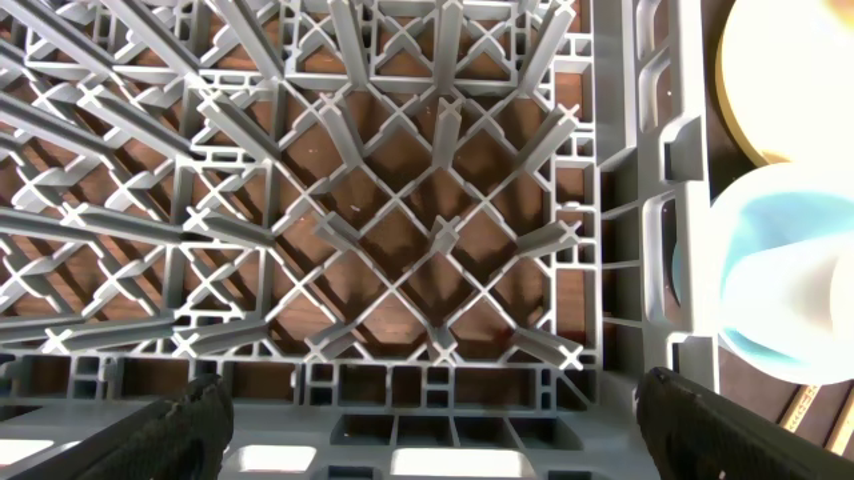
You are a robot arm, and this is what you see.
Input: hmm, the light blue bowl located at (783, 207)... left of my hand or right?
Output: Right
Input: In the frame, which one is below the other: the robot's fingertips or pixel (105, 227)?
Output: The robot's fingertips
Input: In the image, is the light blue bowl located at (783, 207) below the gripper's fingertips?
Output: No
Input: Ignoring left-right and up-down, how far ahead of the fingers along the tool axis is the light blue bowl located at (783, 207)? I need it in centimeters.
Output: 15.7 cm
